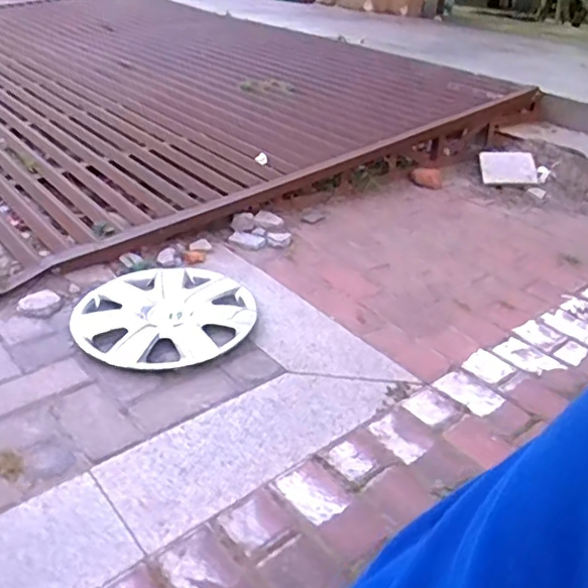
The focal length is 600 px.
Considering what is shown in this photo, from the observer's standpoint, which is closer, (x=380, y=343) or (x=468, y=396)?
(x=468, y=396)

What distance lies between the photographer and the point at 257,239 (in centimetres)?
167.3

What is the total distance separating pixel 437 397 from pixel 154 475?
1.764ft

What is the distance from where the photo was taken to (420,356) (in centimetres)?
129.7

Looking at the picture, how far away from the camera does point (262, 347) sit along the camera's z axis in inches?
50.82

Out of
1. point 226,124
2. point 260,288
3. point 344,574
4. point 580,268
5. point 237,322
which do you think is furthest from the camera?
point 226,124

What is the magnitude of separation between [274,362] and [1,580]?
577 mm

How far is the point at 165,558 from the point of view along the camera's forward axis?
34.48 inches

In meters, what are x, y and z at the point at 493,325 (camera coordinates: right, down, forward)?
(0.474, 0.074, 1.410)

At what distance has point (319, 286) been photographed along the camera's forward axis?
58.77 inches

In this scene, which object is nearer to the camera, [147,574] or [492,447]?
[147,574]

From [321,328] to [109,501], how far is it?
581 mm

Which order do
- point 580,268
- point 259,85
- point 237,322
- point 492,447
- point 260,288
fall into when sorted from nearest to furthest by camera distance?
point 492,447 → point 237,322 → point 260,288 → point 580,268 → point 259,85

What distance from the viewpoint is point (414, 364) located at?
1286 mm

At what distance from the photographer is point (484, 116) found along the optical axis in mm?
2456

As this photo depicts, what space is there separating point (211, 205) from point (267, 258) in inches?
9.45

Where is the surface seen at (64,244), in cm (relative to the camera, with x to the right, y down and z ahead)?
(-57.1, -12.5, 155.1)

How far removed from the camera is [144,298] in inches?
53.91

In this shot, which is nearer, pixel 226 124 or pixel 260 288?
pixel 260 288

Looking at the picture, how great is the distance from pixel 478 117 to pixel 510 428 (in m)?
1.68

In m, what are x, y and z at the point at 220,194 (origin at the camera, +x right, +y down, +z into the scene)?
(-0.210, -0.287, 1.738)

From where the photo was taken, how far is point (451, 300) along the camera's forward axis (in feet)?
4.93

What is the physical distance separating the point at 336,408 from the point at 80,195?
41.43 inches
